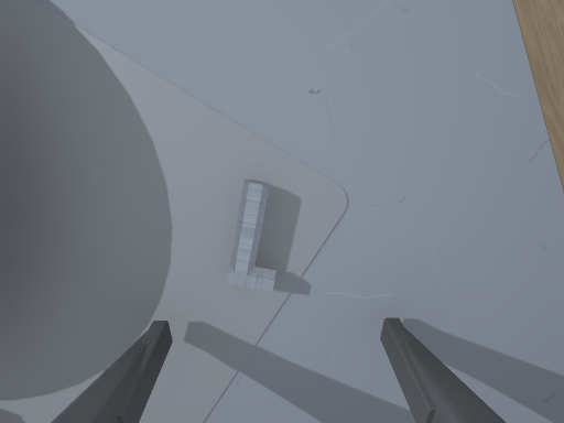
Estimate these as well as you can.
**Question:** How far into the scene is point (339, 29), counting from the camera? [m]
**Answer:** 0.087m

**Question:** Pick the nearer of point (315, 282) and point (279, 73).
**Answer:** Point (279, 73)

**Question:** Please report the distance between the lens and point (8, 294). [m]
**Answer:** 0.110m

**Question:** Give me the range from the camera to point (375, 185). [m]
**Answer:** 0.101m

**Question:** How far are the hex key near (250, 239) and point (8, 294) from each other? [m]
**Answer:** 0.107m

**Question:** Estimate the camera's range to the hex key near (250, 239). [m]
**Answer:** 0.096m

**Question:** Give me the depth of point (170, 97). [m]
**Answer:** 0.091m

